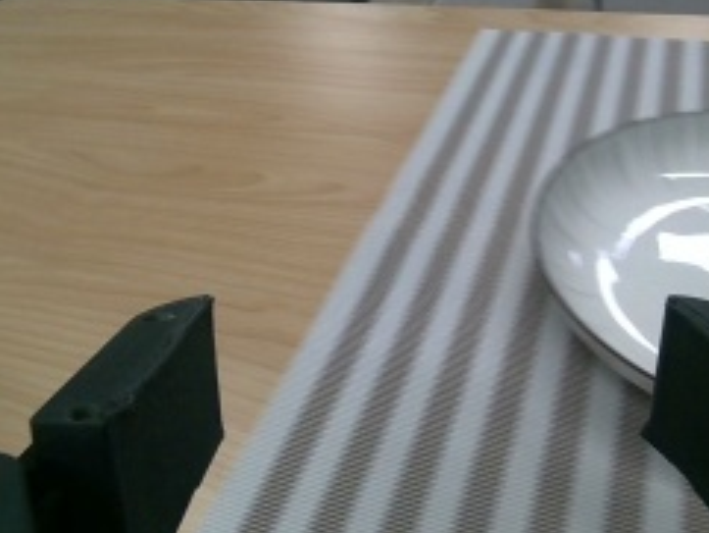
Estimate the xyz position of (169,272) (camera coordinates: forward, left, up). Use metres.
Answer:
(0.316, 0.090, -0.003)

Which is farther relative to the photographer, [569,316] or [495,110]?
[495,110]

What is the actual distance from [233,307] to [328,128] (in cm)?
15.4

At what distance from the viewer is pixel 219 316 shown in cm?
29.0

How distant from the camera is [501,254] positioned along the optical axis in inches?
11.55

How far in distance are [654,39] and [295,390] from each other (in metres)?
0.353

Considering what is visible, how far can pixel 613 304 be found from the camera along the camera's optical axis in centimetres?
25.7

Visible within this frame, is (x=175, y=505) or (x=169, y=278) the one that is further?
(x=169, y=278)

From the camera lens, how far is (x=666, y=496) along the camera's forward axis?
19.9 cm

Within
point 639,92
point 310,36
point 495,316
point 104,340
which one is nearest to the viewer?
point 495,316

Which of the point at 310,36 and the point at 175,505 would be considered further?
the point at 310,36

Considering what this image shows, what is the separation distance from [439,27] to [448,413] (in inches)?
13.60

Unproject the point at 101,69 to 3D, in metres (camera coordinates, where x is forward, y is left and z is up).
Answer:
(0.505, 0.193, 0.151)

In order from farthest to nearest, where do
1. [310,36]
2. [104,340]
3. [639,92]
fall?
[310,36] > [639,92] > [104,340]

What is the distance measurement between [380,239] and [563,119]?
0.144 m

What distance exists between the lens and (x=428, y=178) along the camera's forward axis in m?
0.345

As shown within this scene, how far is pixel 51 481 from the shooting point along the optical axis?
69 mm

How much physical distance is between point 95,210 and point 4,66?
0.255 meters

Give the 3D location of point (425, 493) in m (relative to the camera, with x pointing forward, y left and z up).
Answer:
(0.212, -0.024, -0.077)

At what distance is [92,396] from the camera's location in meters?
0.072

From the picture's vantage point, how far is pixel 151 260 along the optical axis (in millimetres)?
326

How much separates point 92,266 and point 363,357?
0.156 metres

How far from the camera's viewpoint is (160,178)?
38.2cm
